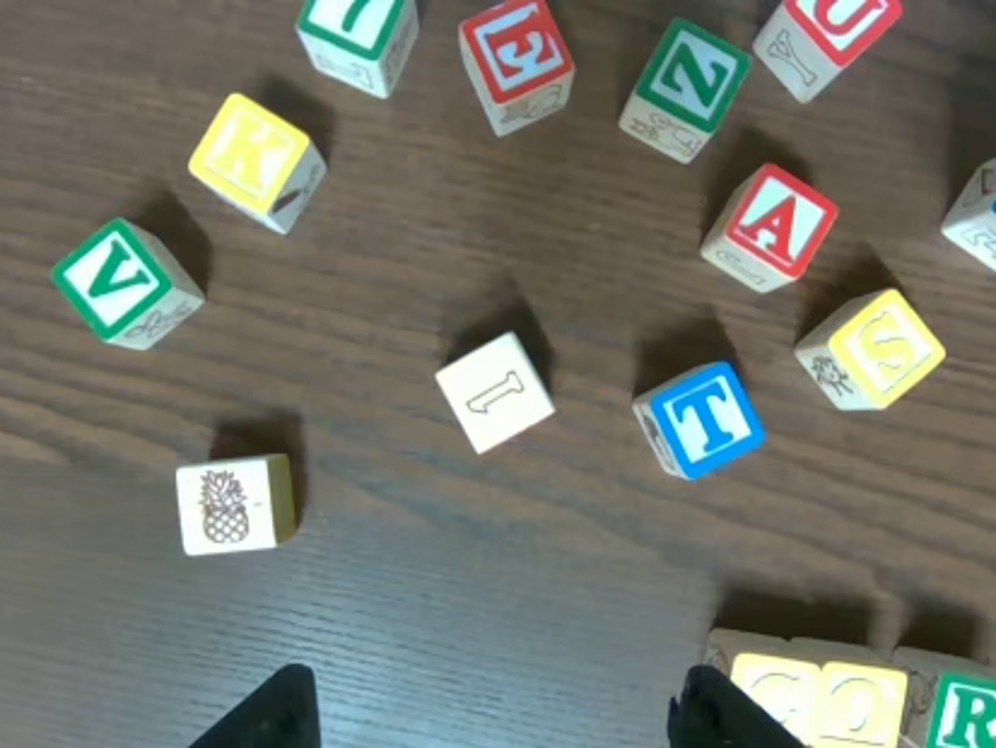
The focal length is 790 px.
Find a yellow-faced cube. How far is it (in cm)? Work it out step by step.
Pixel: (256, 160)
Opposite edges: (209, 132), (309, 194)
Span in the image = √((309 − 209)² + (194 − 132)²) = 118 px
Physical span ≈ 3.7 cm
Depth = focal length × physical span / span in the image = 790 × 3.7 / 118 = 24.8 cm
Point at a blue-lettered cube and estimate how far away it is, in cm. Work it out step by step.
Pixel: (695, 413)
Opposite edges: (678, 377), (722, 466)
Span in the image = √((722 − 678)² + (466 − 377)²) = 99 px
Physical span ≈ 3.3 cm
Depth = focal length × physical span / span in the image = 790 × 3.3 / 99 = 26.3 cm
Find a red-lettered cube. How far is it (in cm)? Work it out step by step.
Pixel: (514, 47)
Opposite edges: (474, 82), (562, 43)
Span in the image = √((562 − 474)² + (82 − 43)²) = 96 px
Physical span ≈ 3.1 cm
Depth = focal length × physical span / span in the image = 790 × 3.1 / 96 = 25.5 cm
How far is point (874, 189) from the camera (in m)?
0.29
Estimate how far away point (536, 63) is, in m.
0.25
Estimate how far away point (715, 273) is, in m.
0.29
